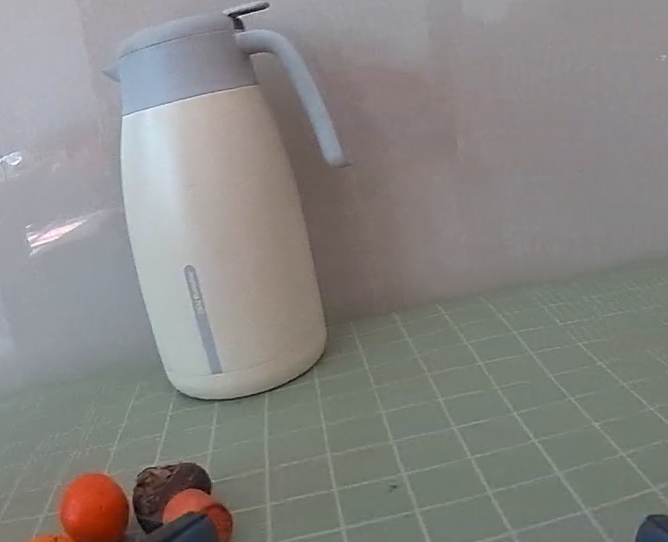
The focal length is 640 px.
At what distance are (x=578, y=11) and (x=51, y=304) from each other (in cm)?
53.9

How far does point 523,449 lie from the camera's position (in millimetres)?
321

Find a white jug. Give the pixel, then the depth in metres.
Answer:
(219,212), 0.421 metres

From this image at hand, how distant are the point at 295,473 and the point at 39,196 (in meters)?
0.36

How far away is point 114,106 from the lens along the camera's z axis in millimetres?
519

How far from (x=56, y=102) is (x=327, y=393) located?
34.5 centimetres

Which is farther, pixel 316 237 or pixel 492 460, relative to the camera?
pixel 316 237

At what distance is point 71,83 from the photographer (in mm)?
512

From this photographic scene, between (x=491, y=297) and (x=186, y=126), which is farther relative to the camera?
(x=491, y=297)

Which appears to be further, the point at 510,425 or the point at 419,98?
the point at 419,98

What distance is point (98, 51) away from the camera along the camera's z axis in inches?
19.94

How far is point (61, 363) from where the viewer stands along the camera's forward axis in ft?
1.86

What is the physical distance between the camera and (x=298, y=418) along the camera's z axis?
1.333ft

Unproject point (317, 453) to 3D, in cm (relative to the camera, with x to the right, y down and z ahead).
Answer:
(-1.0, 10.4, 36.1)

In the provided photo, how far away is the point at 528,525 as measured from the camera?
26.3 cm

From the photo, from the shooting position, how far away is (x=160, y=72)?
16.04 inches

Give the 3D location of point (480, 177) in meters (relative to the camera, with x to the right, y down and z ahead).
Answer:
(0.125, -0.083, 0.548)

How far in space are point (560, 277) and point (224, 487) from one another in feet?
1.19
